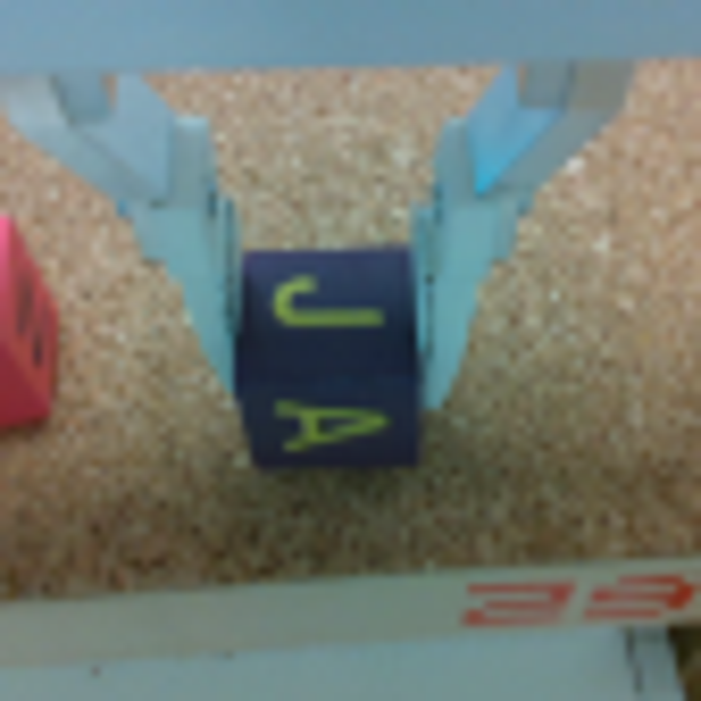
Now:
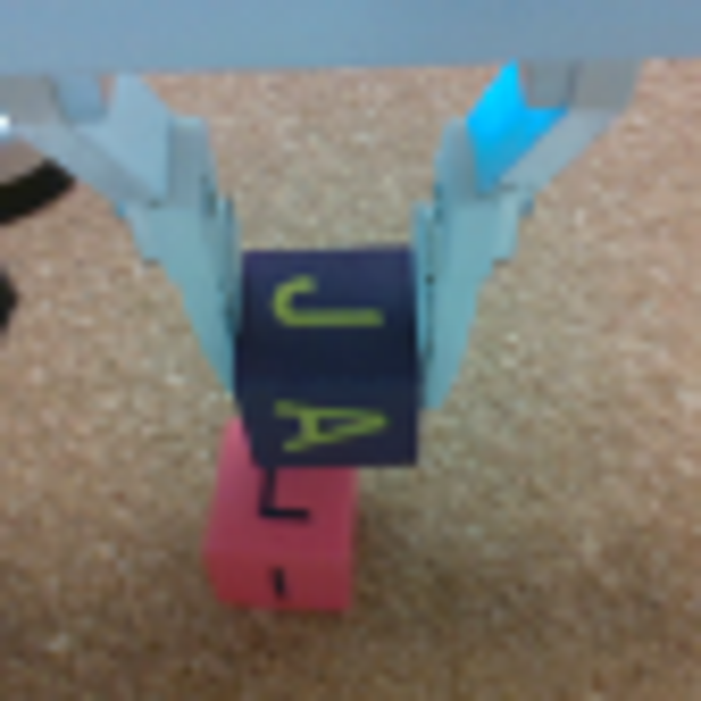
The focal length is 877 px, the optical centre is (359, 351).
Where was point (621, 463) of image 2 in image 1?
[338, 225]
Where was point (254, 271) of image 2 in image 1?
moved
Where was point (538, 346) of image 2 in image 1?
[249, 141]
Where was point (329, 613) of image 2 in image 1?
[35, 425]
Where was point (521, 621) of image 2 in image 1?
hidden
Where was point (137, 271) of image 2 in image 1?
out of view
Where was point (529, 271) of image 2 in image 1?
[237, 77]
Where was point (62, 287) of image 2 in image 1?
out of view
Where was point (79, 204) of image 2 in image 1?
out of view
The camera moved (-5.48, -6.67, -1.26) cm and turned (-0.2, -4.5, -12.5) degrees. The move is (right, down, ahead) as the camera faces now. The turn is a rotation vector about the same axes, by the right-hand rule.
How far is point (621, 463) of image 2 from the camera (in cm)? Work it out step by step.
In image 1: (338, 225)
Lens distortion: small
With the camera's turn undone = (338, 225) rotated by (0.2, 4.5, 12.5) degrees = (435, 228)
Disparity in y = 228 - 463 = -235 px
Pixels from centre = 228 - 351 = -123 px
Depth = (focal length * move down - pixels from centre * move ahead) / disparity = (877 * (-6.67) - (-123) * (-1.26)) / (-235) = (-5849.59 - 154.98) / (-235) = -6004.57 / (-235) = 25.6 cm
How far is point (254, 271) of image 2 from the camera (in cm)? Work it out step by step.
In image 1: it moved, so can't triangulate
Depth ~ 18.6 cm
